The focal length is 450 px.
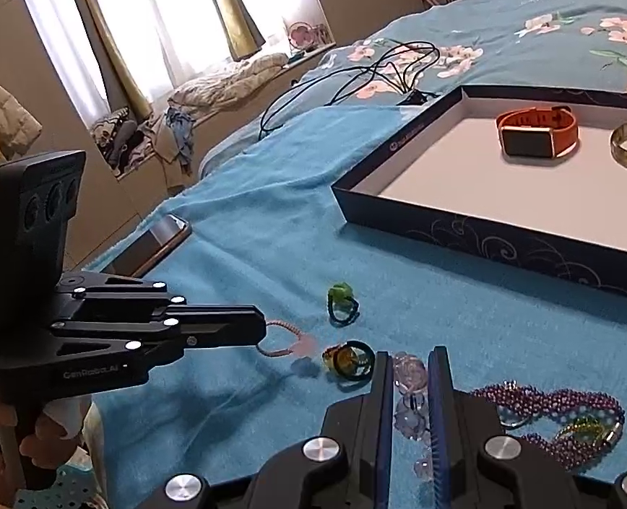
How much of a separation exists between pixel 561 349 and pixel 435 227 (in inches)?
4.40

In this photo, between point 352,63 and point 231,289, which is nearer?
point 231,289

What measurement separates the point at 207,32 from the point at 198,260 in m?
2.45

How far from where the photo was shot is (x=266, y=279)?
1.078 feet

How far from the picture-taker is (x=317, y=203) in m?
0.38

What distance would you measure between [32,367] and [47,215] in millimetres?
77

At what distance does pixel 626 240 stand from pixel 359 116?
0.37 metres

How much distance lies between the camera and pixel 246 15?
7.725ft

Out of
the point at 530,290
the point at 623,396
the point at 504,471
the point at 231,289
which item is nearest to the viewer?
the point at 504,471

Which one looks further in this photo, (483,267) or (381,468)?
(483,267)

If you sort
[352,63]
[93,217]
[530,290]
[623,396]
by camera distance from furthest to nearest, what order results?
[93,217] > [352,63] > [530,290] > [623,396]

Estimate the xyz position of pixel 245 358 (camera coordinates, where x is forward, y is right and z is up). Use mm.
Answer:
(271, -44, -64)

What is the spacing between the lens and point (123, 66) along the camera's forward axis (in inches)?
82.41

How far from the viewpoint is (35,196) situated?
0.577 feet

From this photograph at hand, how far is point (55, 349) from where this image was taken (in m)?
0.17

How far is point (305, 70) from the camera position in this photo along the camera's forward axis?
238.8cm

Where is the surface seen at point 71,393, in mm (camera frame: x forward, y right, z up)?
(166, -108, -58)

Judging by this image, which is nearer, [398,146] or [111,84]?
[398,146]

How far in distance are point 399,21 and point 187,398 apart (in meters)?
1.36

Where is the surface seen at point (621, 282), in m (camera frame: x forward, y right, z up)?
(0.177, 0.147, -0.014)

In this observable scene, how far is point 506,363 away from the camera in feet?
0.62

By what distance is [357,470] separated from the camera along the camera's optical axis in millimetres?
75

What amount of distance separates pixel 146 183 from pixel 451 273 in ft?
6.79
